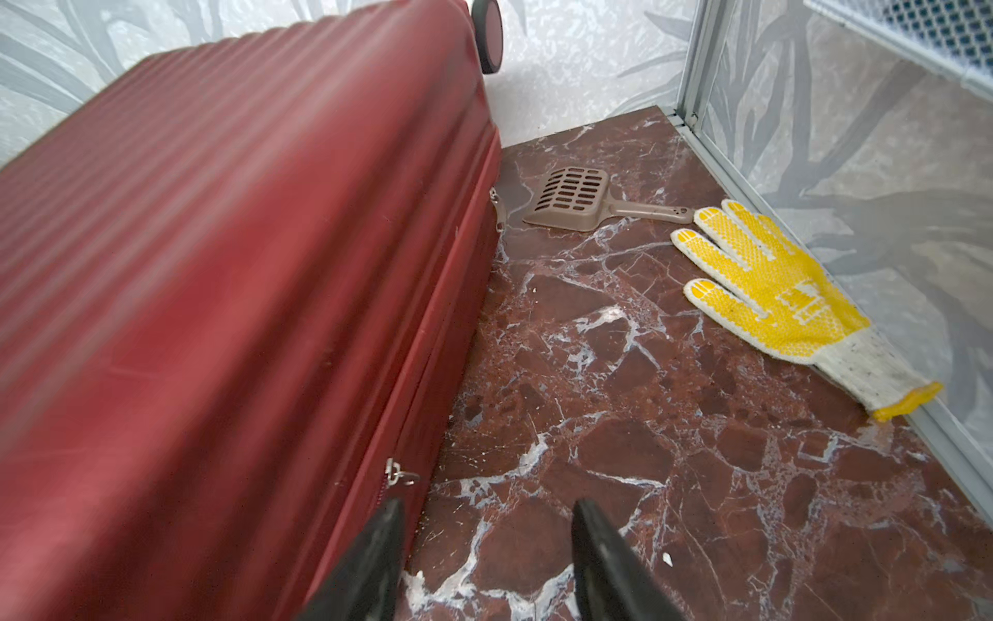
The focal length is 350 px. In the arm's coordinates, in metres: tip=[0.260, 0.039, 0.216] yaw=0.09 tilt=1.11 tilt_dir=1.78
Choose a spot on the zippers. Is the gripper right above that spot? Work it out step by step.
Zippers: at (397, 476)
Going straight down, the gripper lands at: (550, 559)
Offset right in the picture ~ -0.073 m
Offset up in the picture ~ 0.032 m
Picture right, in the arm's axes = (cos(yaw), sin(yaw)) = (cos(0.09), sin(0.09)) = (0.996, 0.090)
Picture up, in the arm's axes = (-sin(yaw), cos(yaw)) = (-0.090, 0.996)
Move = offset right * picture right + offset up * picture up = -0.073 * (0.996, 0.090) + 0.032 * (-0.090, 0.996) = (-0.076, 0.025) m
Target = tip + move = (0.260, 0.039) + (-0.076, 0.025) = (0.184, 0.064) m
Length of the move = sqrt((-0.076)**2 + 0.025**2) = 0.080 m
Lined up (within 0.02 m)? 0.080 >= 0.02, so no
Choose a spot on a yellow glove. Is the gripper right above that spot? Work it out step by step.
Yellow glove: at (779, 300)
Going straight down, the gripper lands at: (550, 559)
Offset right in the picture ~ 0.232 m
Offset up in the picture ~ 0.188 m
Picture right, in the arm's axes = (cos(yaw), sin(yaw)) = (cos(0.09), sin(0.09)) = (0.996, 0.090)
Picture up, in the arm's axes = (-sin(yaw), cos(yaw)) = (-0.090, 0.996)
Move = offset right * picture right + offset up * picture up = 0.232 * (0.996, 0.090) + 0.188 * (-0.090, 0.996) = (0.214, 0.208) m
Target = tip + move = (0.260, 0.039) + (0.214, 0.208) = (0.474, 0.247) m
Length of the move = sqrt(0.214**2 + 0.208**2) = 0.298 m
Lined up (within 0.02 m)? 0.298 >= 0.02, so no
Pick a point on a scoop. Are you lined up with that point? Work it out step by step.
Scoop: at (575, 198)
Going straight down, the gripper lands at: (550, 559)
Offset right in the picture ~ 0.067 m
Offset up in the picture ~ 0.345 m
Picture right, in the arm's axes = (cos(yaw), sin(yaw)) = (cos(0.09), sin(0.09)) = (0.996, 0.090)
Picture up, in the arm's axes = (-sin(yaw), cos(yaw)) = (-0.090, 0.996)
Move = offset right * picture right + offset up * picture up = 0.067 * (0.996, 0.090) + 0.345 * (-0.090, 0.996) = (0.036, 0.350) m
Target = tip + move = (0.260, 0.039) + (0.036, 0.350) = (0.296, 0.389) m
Length of the move = sqrt(0.036**2 + 0.350**2) = 0.352 m
Lined up (within 0.02 m)? 0.352 >= 0.02, so no
